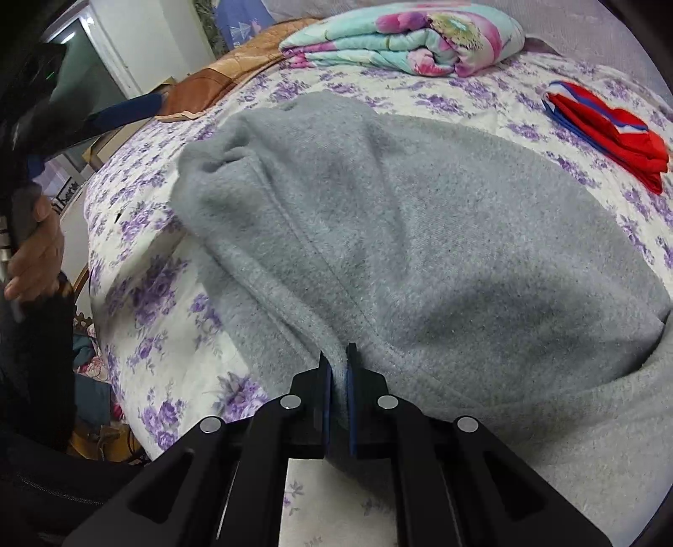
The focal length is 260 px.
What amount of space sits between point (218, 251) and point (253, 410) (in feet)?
0.299

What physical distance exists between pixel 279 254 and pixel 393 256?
0.184 ft

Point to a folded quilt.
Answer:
(404, 37)

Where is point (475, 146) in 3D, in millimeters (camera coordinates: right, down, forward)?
(93, -95, 139)

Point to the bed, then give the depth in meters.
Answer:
[168,361], 0.145 meters

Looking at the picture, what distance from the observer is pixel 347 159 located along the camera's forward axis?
12.9 cm

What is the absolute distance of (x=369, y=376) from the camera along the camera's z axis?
3.56 inches

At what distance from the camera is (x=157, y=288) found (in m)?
0.180

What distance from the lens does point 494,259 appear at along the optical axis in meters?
0.096

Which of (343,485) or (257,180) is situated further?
(257,180)

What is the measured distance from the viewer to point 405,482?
0.144ft

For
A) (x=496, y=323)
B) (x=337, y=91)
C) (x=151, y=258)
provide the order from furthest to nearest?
(x=337, y=91) > (x=151, y=258) > (x=496, y=323)

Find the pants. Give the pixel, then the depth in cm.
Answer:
(421,235), 11.5 cm

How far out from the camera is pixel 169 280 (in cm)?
18.0

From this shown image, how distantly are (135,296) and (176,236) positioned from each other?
0.224 feet

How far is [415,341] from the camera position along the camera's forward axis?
0.352 feet

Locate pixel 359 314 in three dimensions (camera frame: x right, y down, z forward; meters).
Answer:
(0.009, 0.012, 0.117)

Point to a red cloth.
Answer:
(610, 135)

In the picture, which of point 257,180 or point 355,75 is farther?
point 355,75

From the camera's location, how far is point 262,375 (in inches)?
4.83

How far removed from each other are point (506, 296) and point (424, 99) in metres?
0.259
